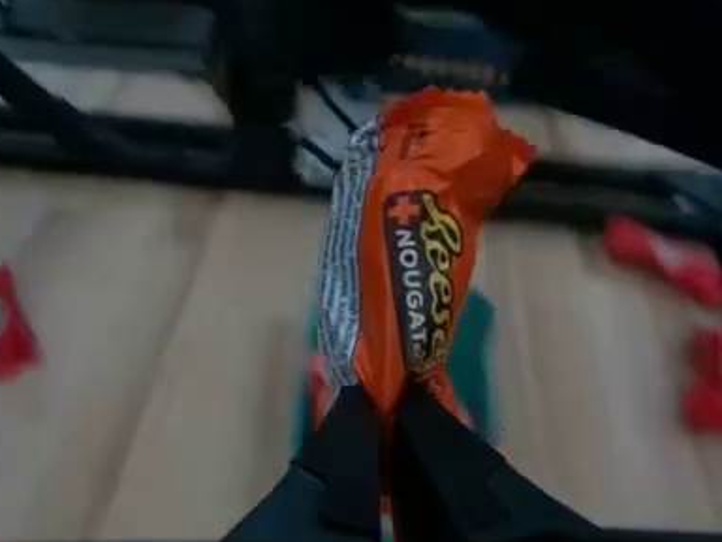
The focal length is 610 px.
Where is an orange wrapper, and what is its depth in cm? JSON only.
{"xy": [435, 164], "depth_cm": 11.2}
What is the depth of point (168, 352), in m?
0.393
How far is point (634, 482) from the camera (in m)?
0.336
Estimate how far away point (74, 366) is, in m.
0.384
